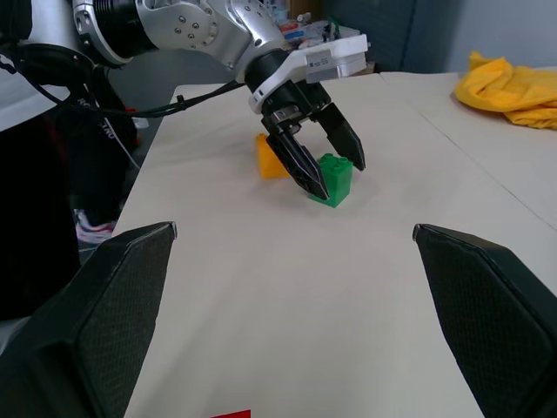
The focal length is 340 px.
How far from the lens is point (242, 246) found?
0.940ft

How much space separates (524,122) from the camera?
0.482 meters

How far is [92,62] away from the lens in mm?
321

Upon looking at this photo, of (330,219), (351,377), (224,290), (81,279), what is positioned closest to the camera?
(81,279)

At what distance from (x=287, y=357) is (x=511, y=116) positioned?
49.4 cm

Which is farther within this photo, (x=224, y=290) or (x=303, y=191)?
(x=303, y=191)

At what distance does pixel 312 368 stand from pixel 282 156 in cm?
18.0

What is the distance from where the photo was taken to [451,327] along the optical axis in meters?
0.081

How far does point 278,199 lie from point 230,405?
7.70 inches

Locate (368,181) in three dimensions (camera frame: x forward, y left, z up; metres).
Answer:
(0.362, -0.101, 0.029)

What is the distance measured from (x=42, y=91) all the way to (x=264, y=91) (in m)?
0.217

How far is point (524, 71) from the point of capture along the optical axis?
59.2 cm

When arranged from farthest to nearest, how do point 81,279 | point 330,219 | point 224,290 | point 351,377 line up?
1. point 330,219
2. point 224,290
3. point 351,377
4. point 81,279

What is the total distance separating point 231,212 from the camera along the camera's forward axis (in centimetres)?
32.5

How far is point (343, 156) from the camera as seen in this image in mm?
354

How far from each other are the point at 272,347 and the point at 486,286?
0.165 meters

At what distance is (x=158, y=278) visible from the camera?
0.089m

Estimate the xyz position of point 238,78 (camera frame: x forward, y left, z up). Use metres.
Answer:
(0.328, 0.033, 0.125)

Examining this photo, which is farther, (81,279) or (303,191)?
(303,191)

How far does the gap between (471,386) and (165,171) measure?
36.8cm

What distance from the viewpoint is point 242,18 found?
0.976 ft

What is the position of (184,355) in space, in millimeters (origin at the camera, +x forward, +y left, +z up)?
(208, 54, -89)

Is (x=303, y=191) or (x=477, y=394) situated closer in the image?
(x=477, y=394)
